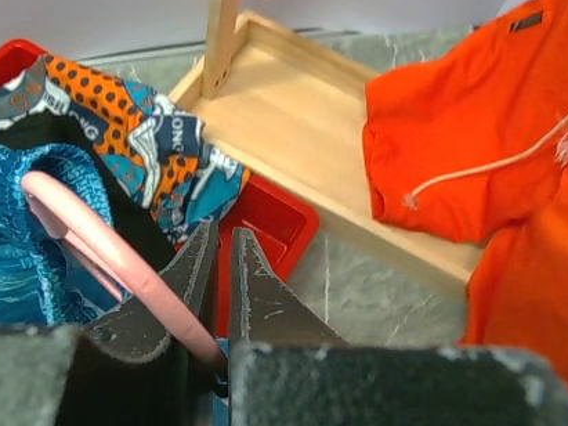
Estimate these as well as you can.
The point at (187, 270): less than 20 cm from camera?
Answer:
yes
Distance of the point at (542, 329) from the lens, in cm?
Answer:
The distance between the lens and the point at (542, 329) is 49.8 cm.
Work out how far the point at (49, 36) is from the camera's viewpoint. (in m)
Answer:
Relative to the camera, the point at (49, 36) sits at a depth of 0.687 m.
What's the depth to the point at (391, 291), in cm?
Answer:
The point at (391, 291) has a depth from the camera of 65.4 cm.
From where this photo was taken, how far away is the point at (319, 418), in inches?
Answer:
The depth of the point at (319, 418) is 1.3 in.
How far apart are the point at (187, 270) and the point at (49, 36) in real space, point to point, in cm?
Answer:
Between the point at (187, 270) and the point at (49, 36), the distance is 69.5 cm.
